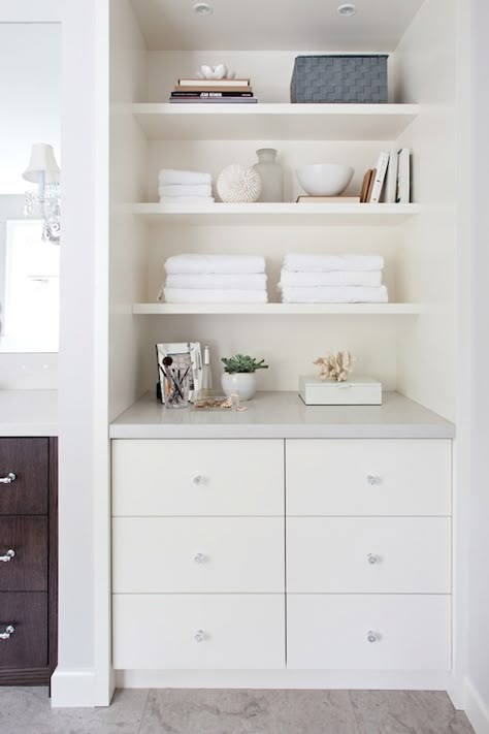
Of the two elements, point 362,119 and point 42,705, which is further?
point 362,119

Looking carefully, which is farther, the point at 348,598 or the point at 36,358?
the point at 36,358

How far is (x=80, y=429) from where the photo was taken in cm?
162

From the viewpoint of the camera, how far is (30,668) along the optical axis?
168 cm

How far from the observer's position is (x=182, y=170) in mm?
2156

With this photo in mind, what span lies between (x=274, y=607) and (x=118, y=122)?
63.1 inches

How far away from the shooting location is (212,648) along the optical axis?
164 centimetres

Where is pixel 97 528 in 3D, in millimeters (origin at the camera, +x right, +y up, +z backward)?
(-444, -486, -1604)

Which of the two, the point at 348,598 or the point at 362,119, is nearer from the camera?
the point at 348,598

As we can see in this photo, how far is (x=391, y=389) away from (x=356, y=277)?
57 centimetres

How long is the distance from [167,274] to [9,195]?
75cm

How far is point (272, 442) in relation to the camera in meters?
1.62

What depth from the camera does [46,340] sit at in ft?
7.04

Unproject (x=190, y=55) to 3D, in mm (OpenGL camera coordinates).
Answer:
(-224, 1287, -2193)

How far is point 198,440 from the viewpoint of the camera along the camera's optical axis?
1.62m

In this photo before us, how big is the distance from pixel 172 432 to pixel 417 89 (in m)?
1.51

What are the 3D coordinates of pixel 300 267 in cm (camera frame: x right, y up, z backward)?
(21, 36, -195)

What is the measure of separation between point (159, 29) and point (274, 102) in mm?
522

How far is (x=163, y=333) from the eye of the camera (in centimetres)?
223

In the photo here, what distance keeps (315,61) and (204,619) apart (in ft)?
6.47

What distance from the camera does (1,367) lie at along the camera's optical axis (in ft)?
7.04
